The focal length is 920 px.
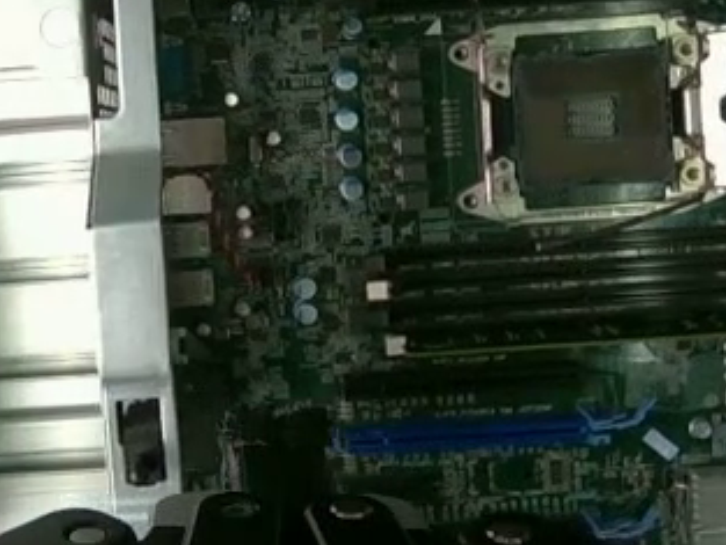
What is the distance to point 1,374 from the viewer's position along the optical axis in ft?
1.195

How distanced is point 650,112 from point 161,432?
0.235 metres

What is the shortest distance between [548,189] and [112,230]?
20.5 centimetres

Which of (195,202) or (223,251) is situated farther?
(223,251)

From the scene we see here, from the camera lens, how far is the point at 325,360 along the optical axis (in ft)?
1.177

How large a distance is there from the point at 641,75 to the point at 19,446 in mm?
285

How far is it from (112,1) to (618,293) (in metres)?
0.233

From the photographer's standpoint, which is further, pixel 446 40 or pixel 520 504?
pixel 520 504

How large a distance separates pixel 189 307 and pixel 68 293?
2.29 inches

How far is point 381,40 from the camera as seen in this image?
1.128ft

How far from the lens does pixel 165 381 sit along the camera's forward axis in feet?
0.665

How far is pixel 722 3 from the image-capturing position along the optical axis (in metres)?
0.355

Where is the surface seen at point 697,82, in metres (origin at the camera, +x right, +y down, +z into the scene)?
(0.122, -0.071, 0.353)

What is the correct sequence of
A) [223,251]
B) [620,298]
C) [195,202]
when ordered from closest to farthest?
[195,202], [223,251], [620,298]

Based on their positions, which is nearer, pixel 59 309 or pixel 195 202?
pixel 195 202

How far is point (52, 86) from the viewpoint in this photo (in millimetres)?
349

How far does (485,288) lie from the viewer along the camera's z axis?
359 millimetres

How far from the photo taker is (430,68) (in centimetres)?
34.7

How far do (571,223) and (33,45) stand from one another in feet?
0.727

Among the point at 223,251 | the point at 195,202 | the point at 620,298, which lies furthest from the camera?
the point at 620,298

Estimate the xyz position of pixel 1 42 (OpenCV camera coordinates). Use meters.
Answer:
(-0.145, -0.092, 0.344)

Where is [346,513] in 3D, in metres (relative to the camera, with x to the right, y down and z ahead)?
(-0.002, 0.029, 0.115)

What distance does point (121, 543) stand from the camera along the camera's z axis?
0.334 ft
